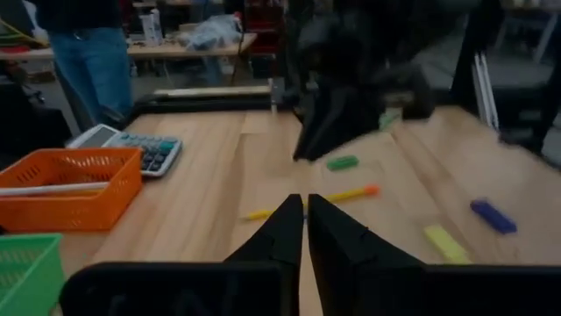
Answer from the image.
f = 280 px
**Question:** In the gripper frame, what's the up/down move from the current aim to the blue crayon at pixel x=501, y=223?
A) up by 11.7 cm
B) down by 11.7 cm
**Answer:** B)

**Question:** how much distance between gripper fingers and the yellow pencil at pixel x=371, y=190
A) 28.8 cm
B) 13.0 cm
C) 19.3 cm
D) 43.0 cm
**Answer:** A)

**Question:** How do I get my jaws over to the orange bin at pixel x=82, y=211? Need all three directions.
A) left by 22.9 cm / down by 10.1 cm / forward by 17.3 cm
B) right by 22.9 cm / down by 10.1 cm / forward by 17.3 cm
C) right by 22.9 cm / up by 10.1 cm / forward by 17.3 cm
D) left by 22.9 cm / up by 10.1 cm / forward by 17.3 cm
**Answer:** A)

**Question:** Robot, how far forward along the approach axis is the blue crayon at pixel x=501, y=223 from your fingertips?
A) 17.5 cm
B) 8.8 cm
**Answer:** A)

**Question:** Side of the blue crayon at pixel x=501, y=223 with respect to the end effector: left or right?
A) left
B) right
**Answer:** B)

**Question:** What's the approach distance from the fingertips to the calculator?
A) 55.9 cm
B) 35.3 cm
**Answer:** B)

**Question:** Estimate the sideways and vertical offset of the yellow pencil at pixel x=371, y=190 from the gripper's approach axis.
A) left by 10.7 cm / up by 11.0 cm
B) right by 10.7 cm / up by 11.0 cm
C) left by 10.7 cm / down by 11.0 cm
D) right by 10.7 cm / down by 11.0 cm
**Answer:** D)

